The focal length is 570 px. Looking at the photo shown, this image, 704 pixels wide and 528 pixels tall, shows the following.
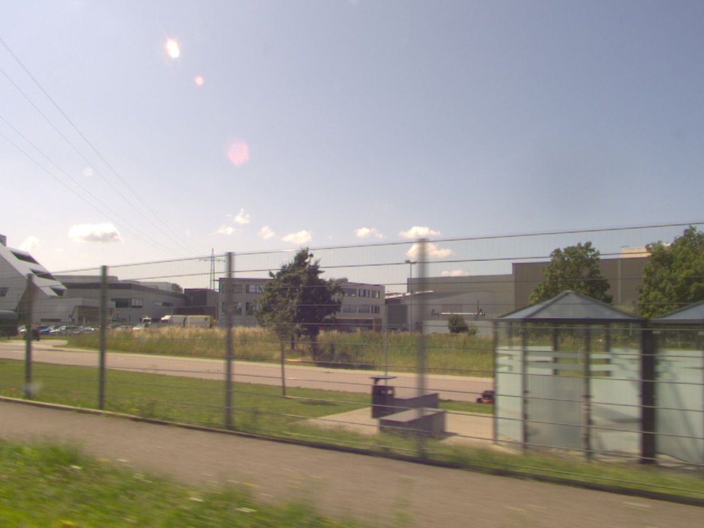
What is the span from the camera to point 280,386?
20600 mm

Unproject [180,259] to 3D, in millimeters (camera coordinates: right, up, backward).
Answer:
(-2235, 62, -7264)

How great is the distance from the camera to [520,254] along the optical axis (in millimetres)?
5320

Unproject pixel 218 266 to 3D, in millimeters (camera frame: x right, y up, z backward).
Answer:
(-1661, -23, -6929)

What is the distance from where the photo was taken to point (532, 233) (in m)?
5.23

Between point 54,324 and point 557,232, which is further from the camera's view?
point 54,324

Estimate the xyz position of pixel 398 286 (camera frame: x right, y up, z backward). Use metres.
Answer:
(0.46, -0.22, -5.76)

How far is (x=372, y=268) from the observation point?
5.92 meters

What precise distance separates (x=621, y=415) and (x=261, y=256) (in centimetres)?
691

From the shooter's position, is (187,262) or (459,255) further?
(187,262)

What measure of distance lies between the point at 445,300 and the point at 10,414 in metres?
6.37

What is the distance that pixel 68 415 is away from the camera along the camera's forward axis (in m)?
7.62

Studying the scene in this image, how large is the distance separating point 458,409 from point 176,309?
10558mm

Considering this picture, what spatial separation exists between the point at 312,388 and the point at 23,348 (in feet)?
40.2

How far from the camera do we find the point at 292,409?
14.6 metres

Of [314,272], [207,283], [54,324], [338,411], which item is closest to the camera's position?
[207,283]

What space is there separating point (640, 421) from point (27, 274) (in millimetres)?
10701

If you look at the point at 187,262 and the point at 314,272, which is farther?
the point at 314,272

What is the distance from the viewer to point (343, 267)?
6.12 metres

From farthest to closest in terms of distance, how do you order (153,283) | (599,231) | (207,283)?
(153,283)
(207,283)
(599,231)

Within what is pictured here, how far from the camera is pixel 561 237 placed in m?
5.03

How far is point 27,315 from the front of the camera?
29.9 ft

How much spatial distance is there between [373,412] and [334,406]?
4.08ft
